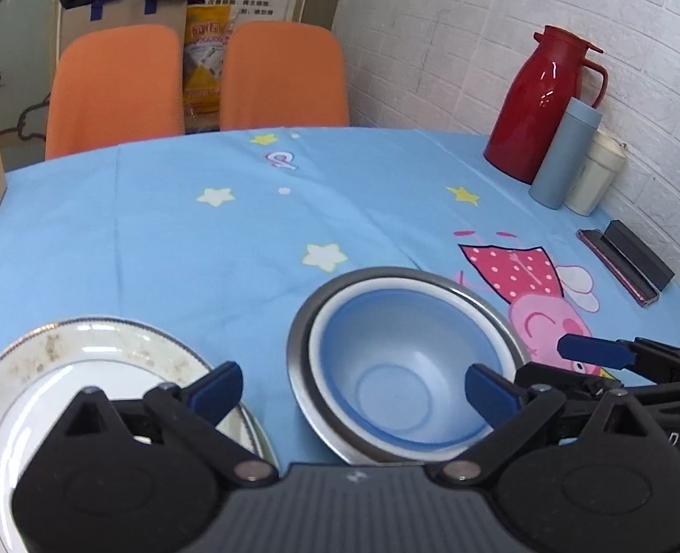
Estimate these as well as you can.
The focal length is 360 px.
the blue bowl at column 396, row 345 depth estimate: 22.7 centimeters
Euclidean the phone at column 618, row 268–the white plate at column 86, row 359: 57.9 centimeters
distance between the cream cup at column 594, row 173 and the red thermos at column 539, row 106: 14.5 centimeters
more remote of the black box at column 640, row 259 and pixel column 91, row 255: the black box at column 640, row 259
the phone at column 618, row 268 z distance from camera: 38.5 centimeters
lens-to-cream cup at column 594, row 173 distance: 45.5 centimeters
